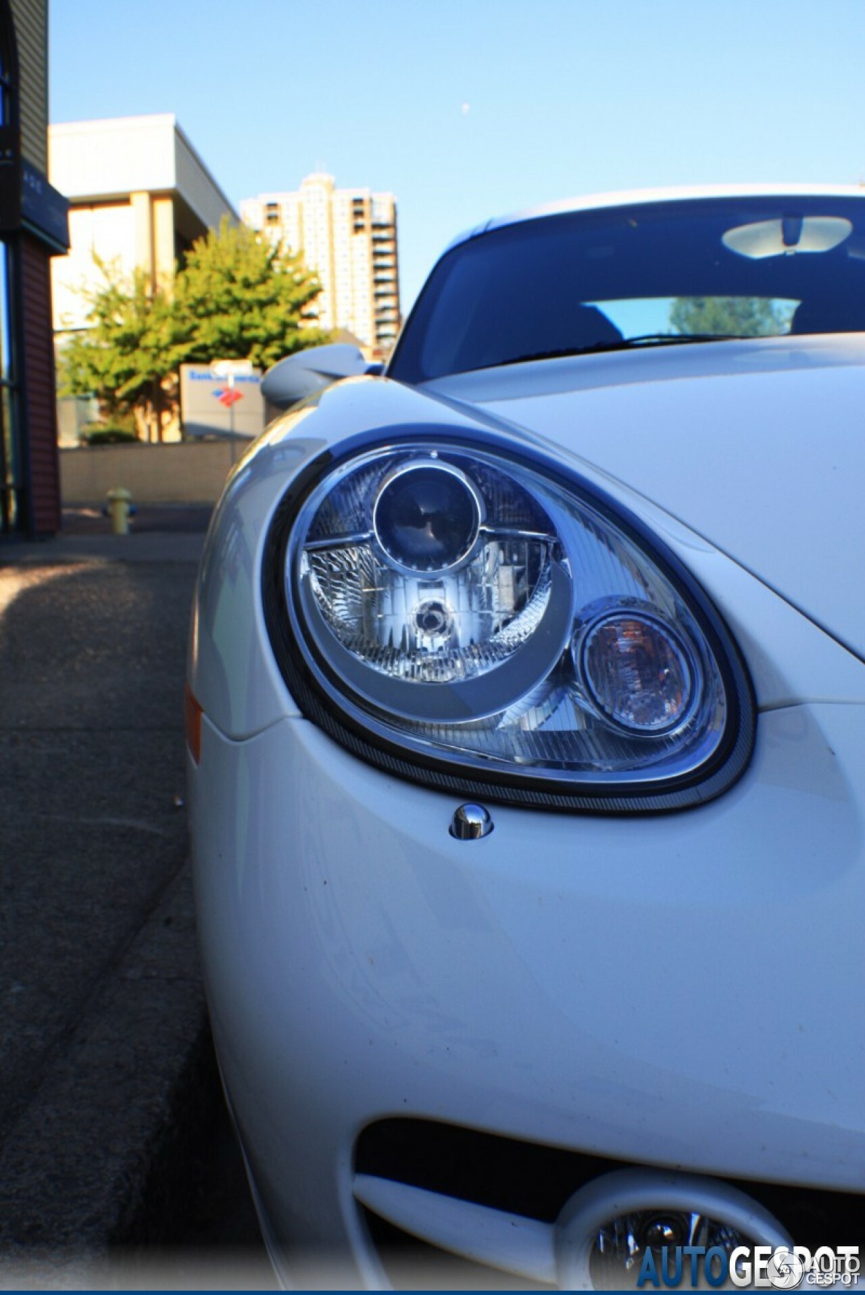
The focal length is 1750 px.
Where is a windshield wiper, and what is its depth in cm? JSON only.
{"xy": [630, 343], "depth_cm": 352.8}
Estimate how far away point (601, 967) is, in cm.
275.3
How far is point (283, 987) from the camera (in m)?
2.795
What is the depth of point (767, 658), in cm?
284.5
